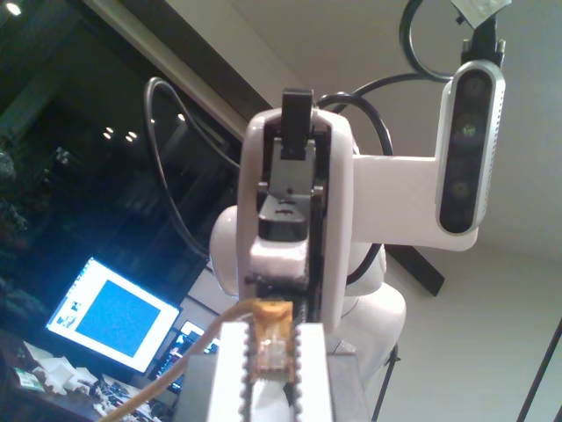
[INFO] the lit monitor at pixel (118, 311) depth from viewpoint: 2.0 meters
[INFO] depth gap the surface at (398, 258) vs the surface at (389, 19): 1.1 meters
[INFO] which farther the surface at (22, 39) or the surface at (472, 255): the surface at (472, 255)
[INFO] depth of the surface at (84, 172): 2.7 meters
[INFO] the surface at (135, 207) depth (from camera): 2.9 meters
[INFO] depth to the surface at (542, 315): 2.6 meters
[INFO] the surface at (542, 315) to the surface at (398, 258) dist: 0.8 meters
